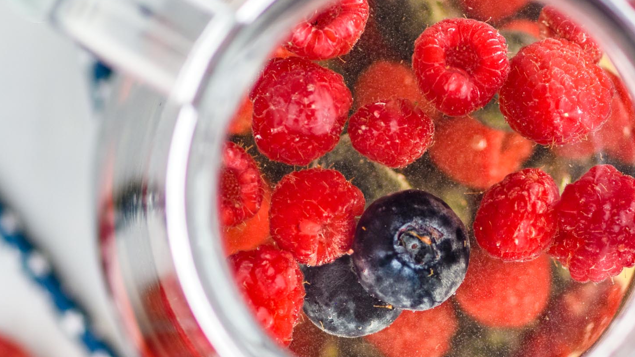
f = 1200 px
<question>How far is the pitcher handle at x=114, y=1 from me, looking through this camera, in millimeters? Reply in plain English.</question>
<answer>The range from the camera to the pitcher handle at x=114, y=1 is 190 mm.</answer>
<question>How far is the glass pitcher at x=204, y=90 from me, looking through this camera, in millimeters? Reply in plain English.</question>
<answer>The range from the camera to the glass pitcher at x=204, y=90 is 185 mm.</answer>
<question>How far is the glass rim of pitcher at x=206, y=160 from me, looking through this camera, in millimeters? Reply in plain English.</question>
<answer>The range from the camera to the glass rim of pitcher at x=206, y=160 is 181 mm.</answer>
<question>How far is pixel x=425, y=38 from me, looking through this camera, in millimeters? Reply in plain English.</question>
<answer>The range from the camera to pixel x=425, y=38 is 198 mm.</answer>
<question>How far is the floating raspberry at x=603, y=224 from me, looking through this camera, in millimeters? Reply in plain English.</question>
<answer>The range from the camera to the floating raspberry at x=603, y=224 is 196 mm.</answer>
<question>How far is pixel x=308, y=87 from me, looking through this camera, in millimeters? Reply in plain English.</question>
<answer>The range from the camera to pixel x=308, y=87 is 193 mm.</answer>
